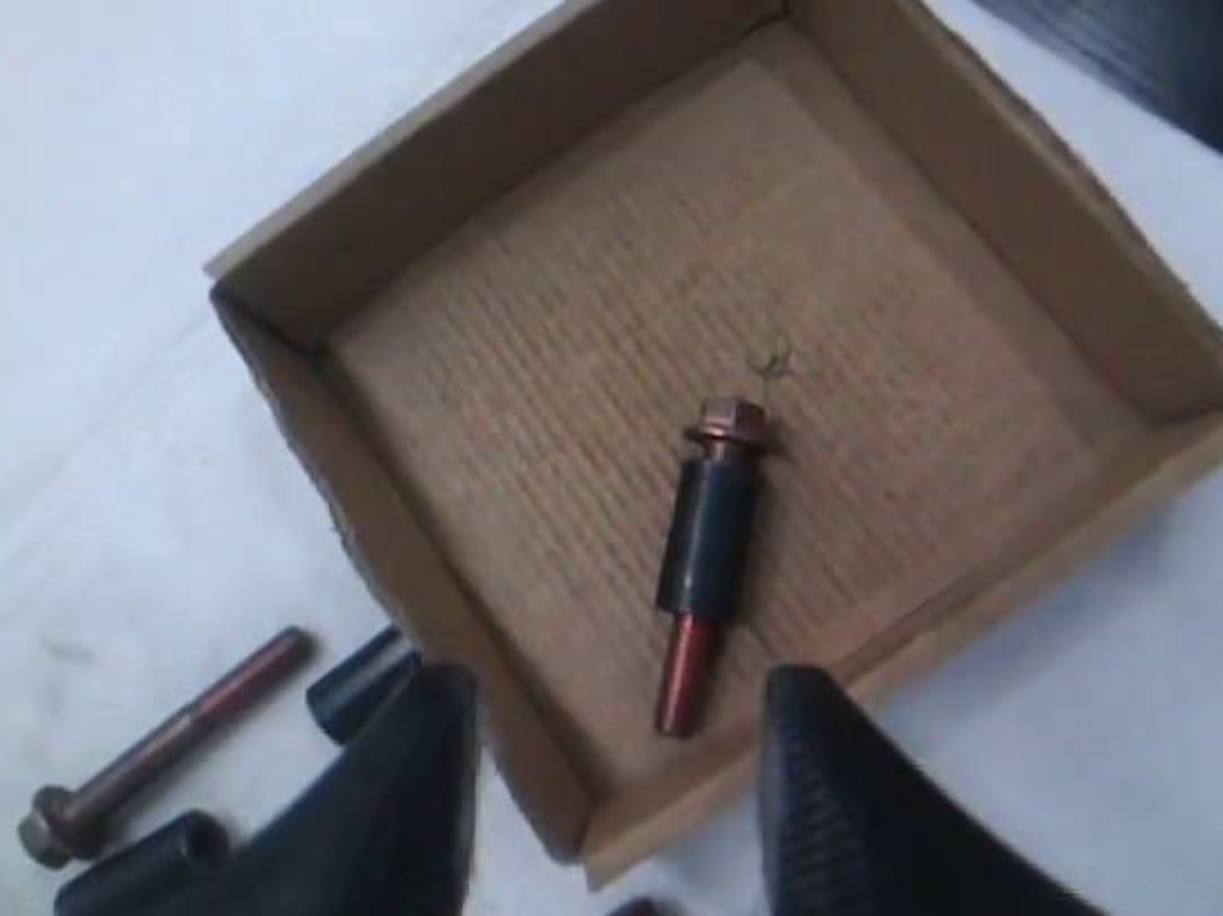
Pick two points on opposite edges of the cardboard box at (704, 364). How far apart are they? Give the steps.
Physical size ≈ 16.6 cm
Edges: (375, 594), (1048, 125)
Size in pixels = √((1048 − 375)² + (594 − 125)²) = 820 px
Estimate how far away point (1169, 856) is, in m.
0.23
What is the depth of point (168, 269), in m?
0.29
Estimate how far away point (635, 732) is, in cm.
24.6
